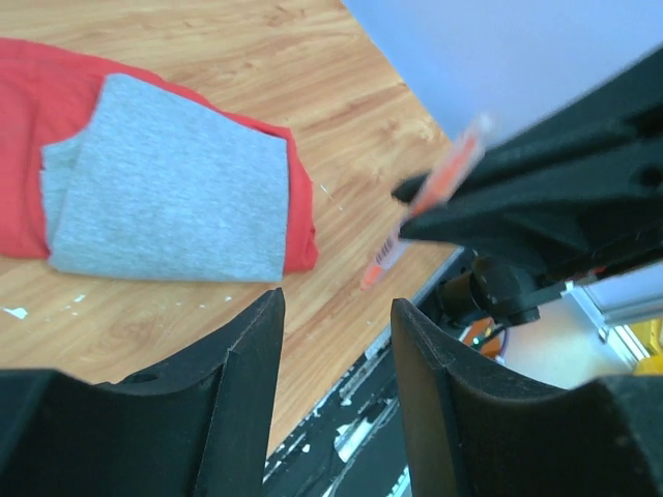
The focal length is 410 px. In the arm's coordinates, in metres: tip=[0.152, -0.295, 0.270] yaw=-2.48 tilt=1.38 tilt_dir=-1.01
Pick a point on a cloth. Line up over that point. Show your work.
Cloth: pixel (152, 196)
Spot straight below the gripper: (192, 391)
Gap right in the image: about -0.073 m
Gap up in the image: about 0.154 m
Image right, in the arm's axes = (cos(yaw), sin(yaw)) = (cos(-2.48), sin(-2.48)) = (-0.789, -0.614)
Image up, in the arm's axes = (-sin(yaw), cos(yaw)) = (0.614, -0.789)
Move = gap right * image right + gap up * image up = -0.073 * (-0.789, -0.614) + 0.154 * (0.614, -0.789) = (0.152, -0.077) m
Goal = tip + move = (0.152, -0.295) + (0.152, -0.077) = (0.304, -0.372) m
Distance to move = sqrt(0.152^2 + (-0.077)^2) = 0.170 m
Lined up already (within 0.02 m)? 0.170 >= 0.02, so no
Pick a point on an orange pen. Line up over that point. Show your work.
Orange pen: pixel (442, 181)
Spot straight below the gripper: (192, 391)
Gap right in the image: about 0.015 m
Gap up in the image: about 0.032 m
Image right, in the arm's axes = (cos(yaw), sin(yaw)) = (cos(-2.48), sin(-2.48)) = (-0.789, -0.614)
Image up, in the arm's axes = (-sin(yaw), cos(yaw)) = (0.614, -0.789)
Move = gap right * image right + gap up * image up = 0.015 * (-0.789, -0.614) + 0.032 * (0.614, -0.789) = (0.008, -0.034) m
Goal = tip + move = (0.152, -0.295) + (0.008, -0.034) = (0.160, -0.329) m
Distance to move = sqrt(0.008^2 + (-0.034)^2) = 0.035 m
Lined up already (within 0.02 m)? 0.035 >= 0.02, so no
